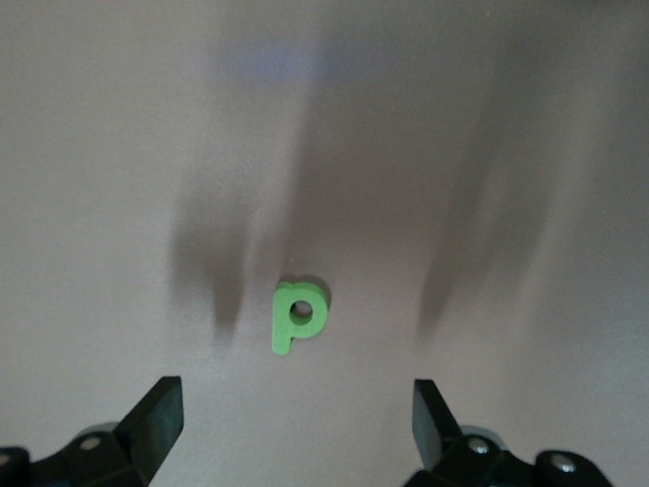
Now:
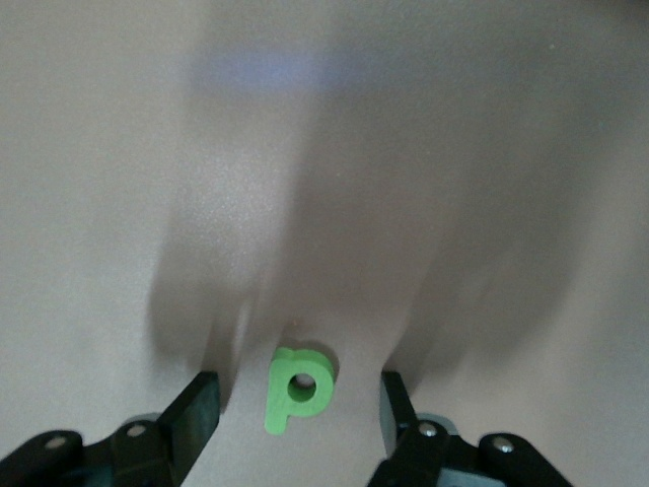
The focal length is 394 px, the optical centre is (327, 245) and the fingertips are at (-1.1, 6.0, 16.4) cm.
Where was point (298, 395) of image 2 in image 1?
[298, 320]
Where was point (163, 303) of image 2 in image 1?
[182, 250]
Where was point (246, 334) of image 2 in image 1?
[253, 271]
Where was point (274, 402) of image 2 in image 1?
[278, 327]
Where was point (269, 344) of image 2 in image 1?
[272, 279]
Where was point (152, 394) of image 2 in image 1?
[176, 329]
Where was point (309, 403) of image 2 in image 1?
[308, 325]
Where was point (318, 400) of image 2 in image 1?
[316, 322]
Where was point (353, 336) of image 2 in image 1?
[343, 270]
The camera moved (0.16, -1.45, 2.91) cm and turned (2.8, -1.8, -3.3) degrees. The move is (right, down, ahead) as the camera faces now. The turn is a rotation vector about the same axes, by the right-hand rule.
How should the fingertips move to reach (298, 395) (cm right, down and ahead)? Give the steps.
Same point in image 1: (298, 320)
Lens distortion: small
Corrected for the turn = (298, 320) rotated by (-2.8, 1.8, 3.3) degrees = (305, 339)
Shift in y = 339 - 395 = -56 px
Pixels from centre = 339 - 245 = 94 px
Depth = (focal length * move down - pixels from centre * move ahead) / shift = (394 * (-1.45) - 94 * 2.91) / (-56) = (-571.3 - 273.54) / (-56) = -844.84 / (-56) = 15.1 cm
Right of the camera = (x - centre x) * depth / focal length = (298 - 327) * 15.1 / 394 = -1.1 cm
Down from the camera = (y - centre y) * depth / focal length = (395 - 245) * 15.1 / 394 = 5.7 cm
Offset = (right, down, depth) - fingertips = (-1.1, 5.7, 15.1) - (-1.1, 6.0, 16.4) = (0.0, -0.3, -1.3) cm
Between the fingers? yes
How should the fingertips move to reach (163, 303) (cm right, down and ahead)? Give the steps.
Same point in image 1: (182, 250)
Lens distortion: small
Corrected for the turn = (182, 250) rotated by (-2.8, 1.8, 3.3) degrees = (195, 261)
Shift in y = 261 - 303 = -42 px
Pixels from centre = 261 - 245 = 16 px
Depth = (focal length * move down - pixels from centre * move ahead) / shift = (394 * (-1.45) - 16 * 2.91) / (-42) = (-571.3 - 46.56) / (-42) = -617.86 / (-42) = 14.7 cm
Right of the camera = (x - centre x) * depth / focal length = (163 - 327) * 14.7 / 394 = -6.1 cm
Down from the camera = (y - centre y) * depth / focal length = (303 - 245) * 14.7 / 394 = 2.2 cm
Offset = (right, down, depth) - fingertips = (-6.1, 2.2, 14.7) - (-1.1, 6.0, 16.4) = (-5.0, -3.8, -1.7) cm
Between the fingers? no
